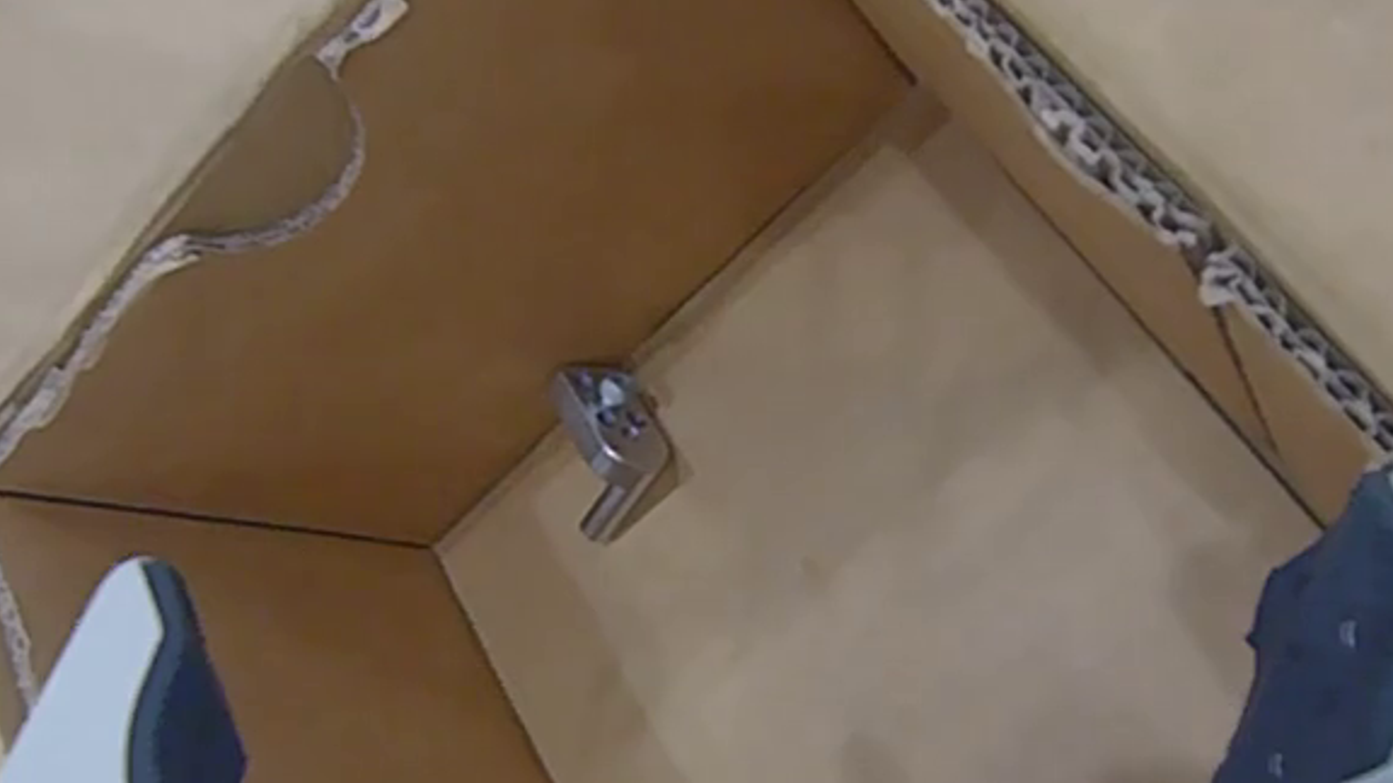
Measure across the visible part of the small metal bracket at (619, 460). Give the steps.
True size ≈ 3.9 cm
Opposite edges: (599, 365), (632, 518)
Size in the image = √((632 − 599)² + (518 − 365)²) = 157 px
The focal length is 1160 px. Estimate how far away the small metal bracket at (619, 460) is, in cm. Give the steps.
Depth = focal length × true size ÷ size in the image = 1160 × 3.9 ÷ 157 = 28.8 cm
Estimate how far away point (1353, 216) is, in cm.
11.3
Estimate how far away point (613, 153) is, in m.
0.23
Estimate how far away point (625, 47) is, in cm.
21.5
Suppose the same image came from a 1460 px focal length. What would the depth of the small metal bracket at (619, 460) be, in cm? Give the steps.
Depth = focal length × true size ÷ size in the image = 1460 × 3.9 ÷ 157 = 36.3 cm
